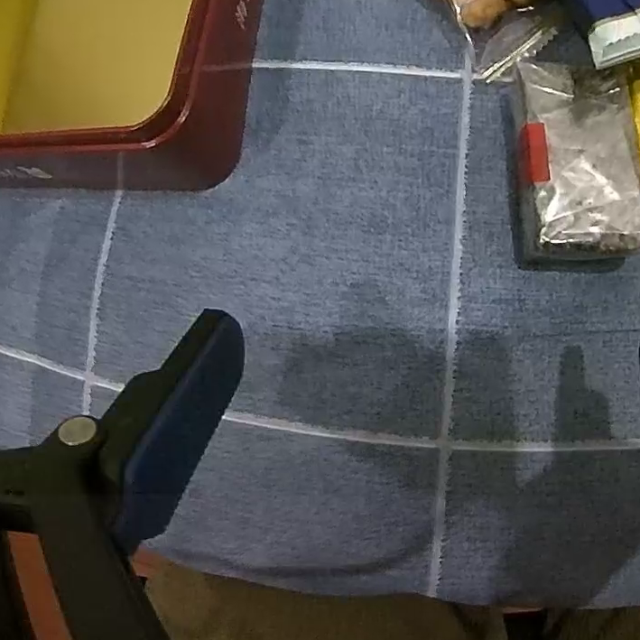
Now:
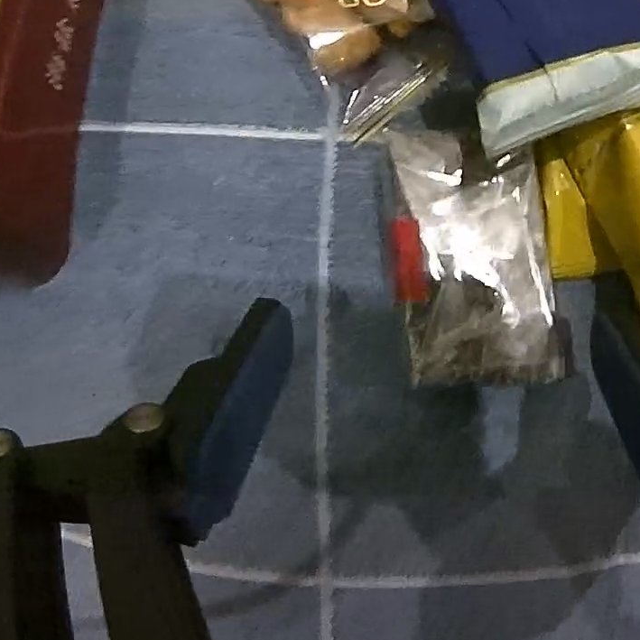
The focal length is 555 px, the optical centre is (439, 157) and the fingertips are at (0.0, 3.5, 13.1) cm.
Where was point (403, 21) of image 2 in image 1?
out of view
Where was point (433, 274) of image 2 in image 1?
[555, 163]
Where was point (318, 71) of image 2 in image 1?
[457, 27]
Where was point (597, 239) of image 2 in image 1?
out of view
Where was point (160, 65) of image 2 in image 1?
[323, 20]
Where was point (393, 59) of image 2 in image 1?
[514, 19]
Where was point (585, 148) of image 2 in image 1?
out of view
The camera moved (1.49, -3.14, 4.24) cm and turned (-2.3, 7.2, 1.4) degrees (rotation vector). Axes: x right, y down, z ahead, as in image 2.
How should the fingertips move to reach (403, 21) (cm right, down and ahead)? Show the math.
Match in image 1: out of view, so can't triangulate
Depth by eye ≈ 15.2 cm
Right of the camera = (x - centre x) * depth / focal length = (403 - 439) * 15.2 / 555 = -1.0 cm
Down from the camera = (y - centre y) * depth / focal length = (21 - 157) * 15.2 / 555 = -3.7 cm
Offset = (right, down, depth) - fingertips = (-1.0, -3.7, 15.2) - (0.0, 3.5, 13.1) = (-1.0, -7.2, 2.1) cm
Between the fingers? no
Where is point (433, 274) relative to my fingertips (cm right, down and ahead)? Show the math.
Match in image 1: (555, 163)
Lens distortion: small
Corrected for the turn = (555, 163) rotated by (2.3, -7.2, -1.4) degrees = (484, 139)
Disparity in y = 139 - 274 = -135 px
Pixels from centre = 139 - 157 = -18 px
Depth = (focal length * move down - pixels from centre * move ahead) / disparity = (555 * (-3.14) - (-18) * 4.24) / (-135) = (-1742.7 - (-76.32)) / (-135) = -1666.38 / (-135) = 12.3 cm
Right of the camera = (x - centre x) * depth / focal length = (433 - 439) * 12.3 / 555 = -0.1 cm
Down from the camera = (y - centre y) * depth / focal length = (274 - 157) * 12.3 / 555 = 2.6 cm
Offset = (right, down, depth) - fingertips = (-0.1, 2.6, 12.3) - (0.0, 3.5, 13.1) = (-0.1, -0.9, -0.8) cm
Between the fingers? maybe
